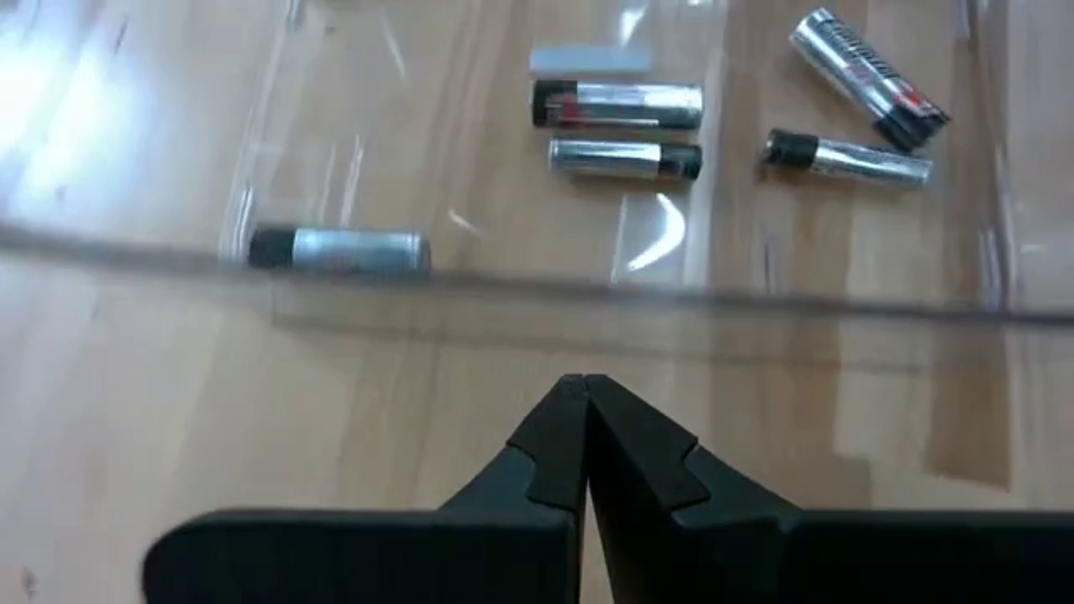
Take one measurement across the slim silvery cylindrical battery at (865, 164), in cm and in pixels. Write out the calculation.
True size ≈ 5.2 cm
Edges: (765, 144), (928, 177)
Apparent size = sqrt((928 - 765)^2 + (177 - 144)^2) = 166 px
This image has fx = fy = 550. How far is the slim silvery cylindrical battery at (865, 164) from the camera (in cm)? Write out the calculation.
Distance = focal length * true size / apparent size = 550 * 5.2 / 166 = 17.2 cm
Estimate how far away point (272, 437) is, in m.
0.164
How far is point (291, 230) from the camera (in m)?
0.179
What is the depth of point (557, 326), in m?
0.166
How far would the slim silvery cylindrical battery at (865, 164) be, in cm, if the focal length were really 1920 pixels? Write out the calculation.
Distance = focal length * true size / apparent size = 1920 * 5.2 / 166 = 60.1 cm
